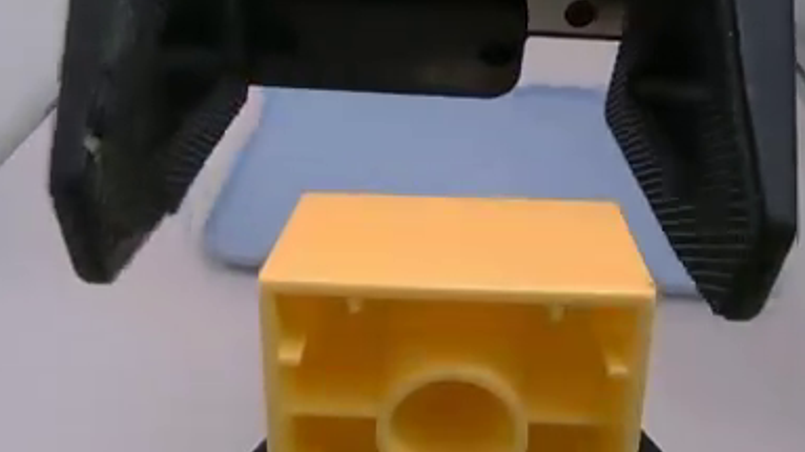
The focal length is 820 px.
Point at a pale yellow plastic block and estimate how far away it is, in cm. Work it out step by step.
Location: (457, 343)
Edge pixels: (270, 432), (637, 432)
Size in the image = 637 - 270 = 367 px
Real size ≈ 3.1 cm
Distance from the camera = focal length · real size / size in the image = 820 · 3.1 / 367 = 6.9 cm
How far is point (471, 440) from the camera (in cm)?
7.2
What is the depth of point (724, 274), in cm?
8.6
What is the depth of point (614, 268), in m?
0.068
